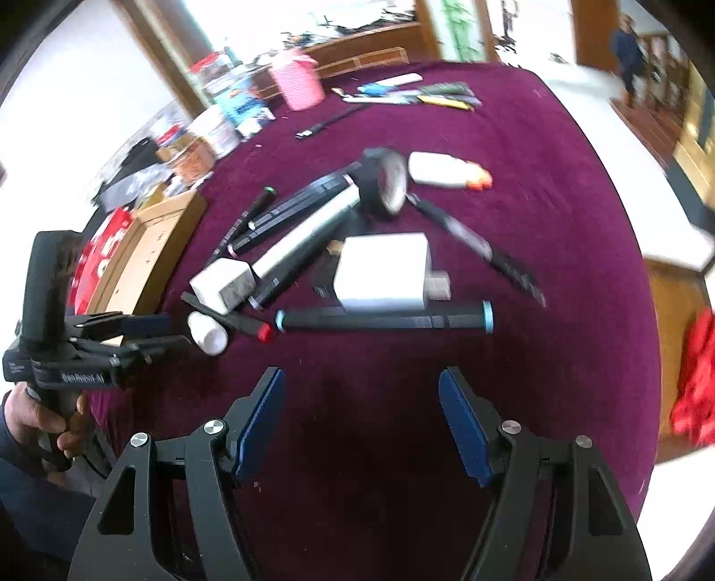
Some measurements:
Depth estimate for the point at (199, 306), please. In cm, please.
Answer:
About 23 centimetres from the camera.
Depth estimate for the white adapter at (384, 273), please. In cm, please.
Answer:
About 17 centimetres from the camera.
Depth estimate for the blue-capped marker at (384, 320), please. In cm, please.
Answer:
About 17 centimetres from the camera.
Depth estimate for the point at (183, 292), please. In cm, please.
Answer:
About 25 centimetres from the camera.
